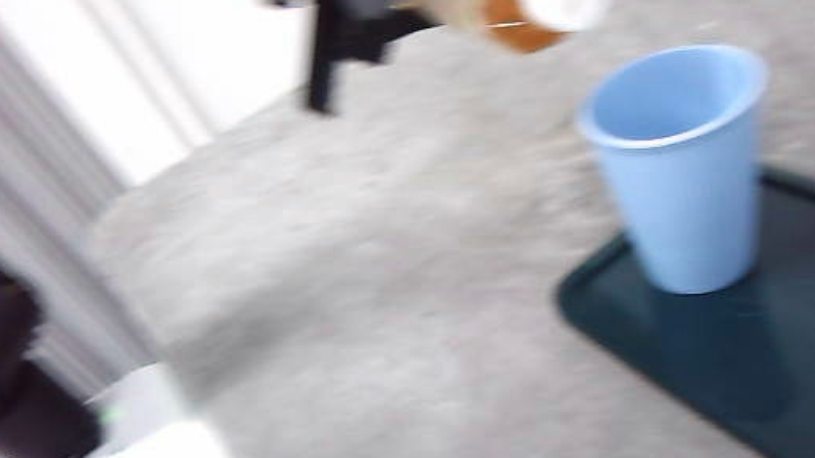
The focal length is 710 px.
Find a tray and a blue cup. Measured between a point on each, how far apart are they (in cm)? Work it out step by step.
Tray: pixel (788, 356), depth: about 34.0 cm
Blue cup: pixel (668, 122), depth: about 37.3 cm
Gap in the image plane: about 13.0 cm
Depth gap = 37.3 - 34.0 = 3.3 cm
Total distance = sqrt(gap in the image plane^2 + depth gap^2) = sqrt(13.0^2 + 3.3^2) = 13.4 cm
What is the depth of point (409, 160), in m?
0.610
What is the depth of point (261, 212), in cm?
63.6
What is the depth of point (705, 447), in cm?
32.5
